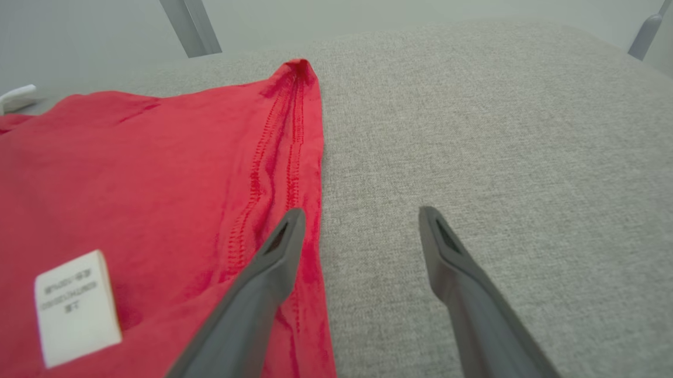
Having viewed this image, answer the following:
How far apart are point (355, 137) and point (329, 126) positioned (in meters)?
0.020

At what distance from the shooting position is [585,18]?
0.572 meters

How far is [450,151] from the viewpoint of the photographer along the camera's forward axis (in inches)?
6.03

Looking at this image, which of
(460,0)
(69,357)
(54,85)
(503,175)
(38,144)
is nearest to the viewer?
(69,357)

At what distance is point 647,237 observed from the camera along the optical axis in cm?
11.0

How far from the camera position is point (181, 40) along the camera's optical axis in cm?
58.3

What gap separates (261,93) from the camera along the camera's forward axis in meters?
0.199

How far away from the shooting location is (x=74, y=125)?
0.194 metres

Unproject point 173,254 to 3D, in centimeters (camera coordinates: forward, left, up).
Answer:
(12.4, 6.9, -2.8)

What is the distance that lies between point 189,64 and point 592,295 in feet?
1.125

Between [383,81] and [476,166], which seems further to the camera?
[383,81]

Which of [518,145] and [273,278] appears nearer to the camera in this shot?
[273,278]

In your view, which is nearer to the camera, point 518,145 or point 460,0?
point 518,145

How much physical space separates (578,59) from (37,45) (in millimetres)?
882

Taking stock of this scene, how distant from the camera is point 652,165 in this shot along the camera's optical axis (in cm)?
13.4

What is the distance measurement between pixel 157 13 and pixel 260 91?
520mm

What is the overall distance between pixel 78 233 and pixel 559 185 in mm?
228

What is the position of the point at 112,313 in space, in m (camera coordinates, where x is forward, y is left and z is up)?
(0.096, 0.074, -0.041)

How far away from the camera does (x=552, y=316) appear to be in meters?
0.095

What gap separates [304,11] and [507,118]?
51.0 centimetres

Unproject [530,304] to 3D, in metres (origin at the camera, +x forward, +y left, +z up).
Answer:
(0.099, -0.070, -0.042)

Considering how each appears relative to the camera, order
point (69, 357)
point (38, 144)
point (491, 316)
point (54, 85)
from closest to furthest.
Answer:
1. point (491, 316)
2. point (69, 357)
3. point (38, 144)
4. point (54, 85)

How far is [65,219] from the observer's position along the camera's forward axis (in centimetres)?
14.2
